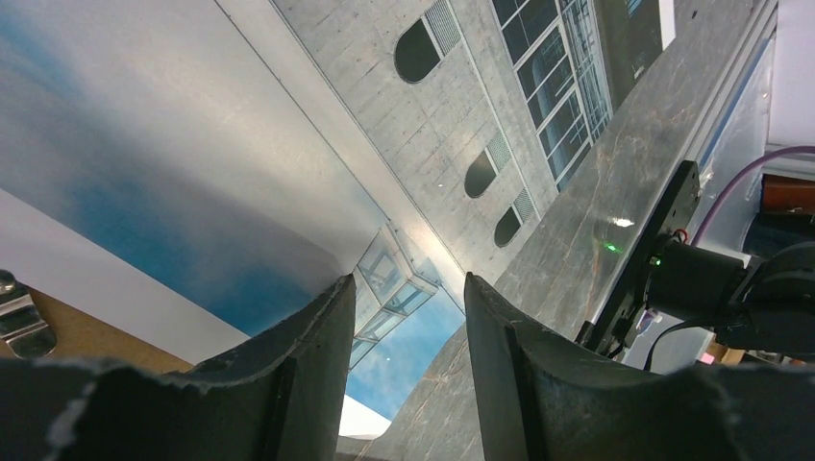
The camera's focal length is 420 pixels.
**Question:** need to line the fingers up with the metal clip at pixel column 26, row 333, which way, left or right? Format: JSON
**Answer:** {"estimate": "left"}

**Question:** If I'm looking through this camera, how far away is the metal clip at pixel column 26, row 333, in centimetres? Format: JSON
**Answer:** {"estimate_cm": 9.6}

